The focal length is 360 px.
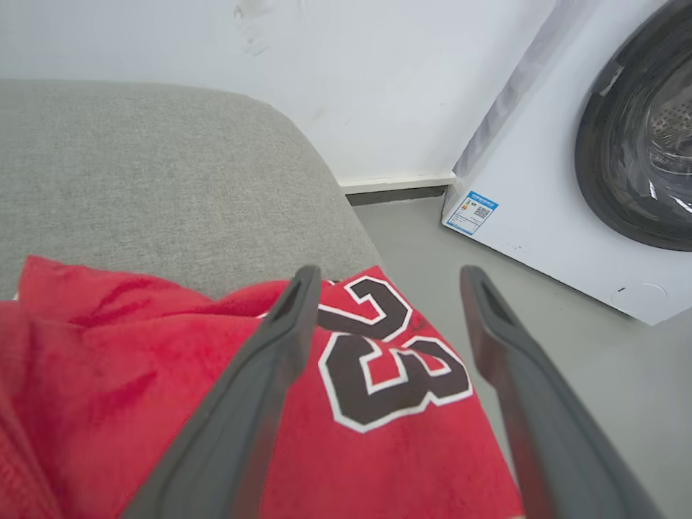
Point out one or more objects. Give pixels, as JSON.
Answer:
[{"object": "white washing machine", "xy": [682, 144]}]

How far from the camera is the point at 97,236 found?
8.06 inches

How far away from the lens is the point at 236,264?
0.721 ft

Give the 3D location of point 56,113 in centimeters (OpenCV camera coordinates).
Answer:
(-20.7, -10.5, 26.8)

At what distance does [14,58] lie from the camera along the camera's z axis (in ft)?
1.214

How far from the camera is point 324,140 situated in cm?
59.0

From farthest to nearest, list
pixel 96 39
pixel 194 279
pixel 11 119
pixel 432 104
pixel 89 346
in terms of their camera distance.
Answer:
1. pixel 432 104
2. pixel 96 39
3. pixel 11 119
4. pixel 194 279
5. pixel 89 346

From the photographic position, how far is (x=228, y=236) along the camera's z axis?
9.15 inches

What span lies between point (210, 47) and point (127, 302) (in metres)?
0.384

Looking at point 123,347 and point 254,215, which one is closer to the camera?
point 123,347

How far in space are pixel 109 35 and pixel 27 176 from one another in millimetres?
259

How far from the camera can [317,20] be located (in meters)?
0.445

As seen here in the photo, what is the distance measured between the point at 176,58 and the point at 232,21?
77mm

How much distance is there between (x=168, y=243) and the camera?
216 mm

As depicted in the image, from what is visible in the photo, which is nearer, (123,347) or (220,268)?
(123,347)

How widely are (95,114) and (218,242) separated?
0.156 m

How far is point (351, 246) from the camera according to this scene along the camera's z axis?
0.871ft

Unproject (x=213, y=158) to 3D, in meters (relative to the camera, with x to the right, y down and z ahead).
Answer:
(-0.100, -0.077, 0.280)
